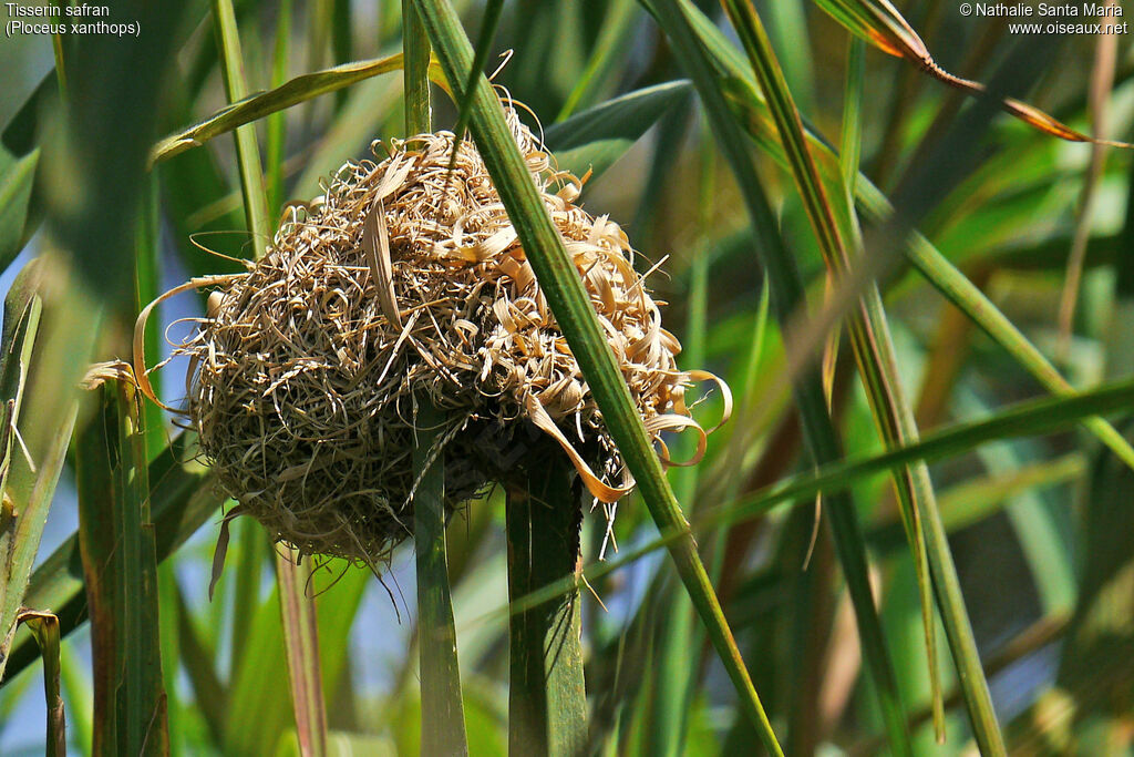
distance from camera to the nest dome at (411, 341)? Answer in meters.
0.447 meters, roughly.
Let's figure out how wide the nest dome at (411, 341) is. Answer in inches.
Approximately 5.9 inches.
